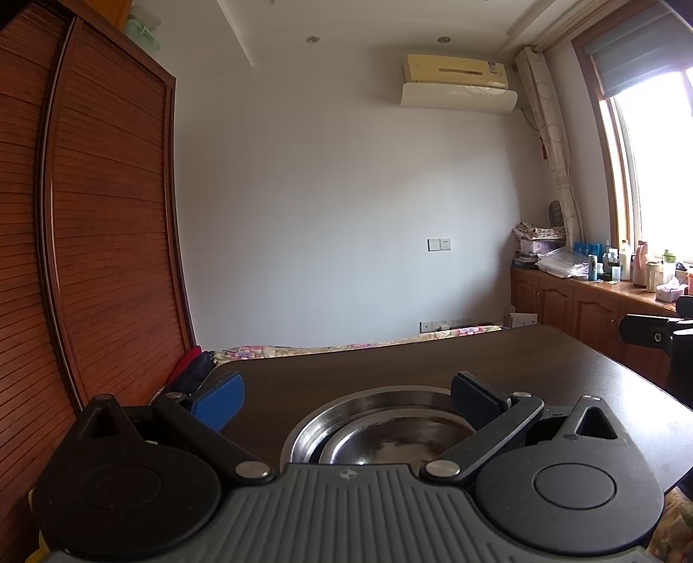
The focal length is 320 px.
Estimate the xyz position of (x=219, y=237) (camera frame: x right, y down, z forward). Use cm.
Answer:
(-93.3, -44.2, 212.7)

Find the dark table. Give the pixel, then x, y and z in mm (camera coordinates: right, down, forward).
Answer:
(542,373), at (275, 105, 397)

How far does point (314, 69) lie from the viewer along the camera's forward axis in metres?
1.88

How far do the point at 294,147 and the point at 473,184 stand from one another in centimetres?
127.8

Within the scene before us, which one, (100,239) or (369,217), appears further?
(369,217)

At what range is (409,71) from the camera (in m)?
1.73

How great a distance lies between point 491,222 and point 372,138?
3.386 ft

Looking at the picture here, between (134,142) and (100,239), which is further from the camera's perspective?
(134,142)

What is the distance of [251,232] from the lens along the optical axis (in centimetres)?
212.9

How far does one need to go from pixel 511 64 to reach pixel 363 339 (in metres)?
2.52

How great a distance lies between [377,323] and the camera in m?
2.27

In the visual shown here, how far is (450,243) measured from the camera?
2162 millimetres

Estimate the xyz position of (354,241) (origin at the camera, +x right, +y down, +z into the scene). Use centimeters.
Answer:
(2.8, -39.4, 215.9)

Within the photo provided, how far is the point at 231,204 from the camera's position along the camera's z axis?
81.99 inches

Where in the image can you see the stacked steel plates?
(381, 429)

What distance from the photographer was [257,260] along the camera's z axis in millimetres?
2169

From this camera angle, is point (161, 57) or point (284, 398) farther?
point (161, 57)

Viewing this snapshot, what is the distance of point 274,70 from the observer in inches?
73.80

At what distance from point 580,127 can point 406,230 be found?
145.8 centimetres
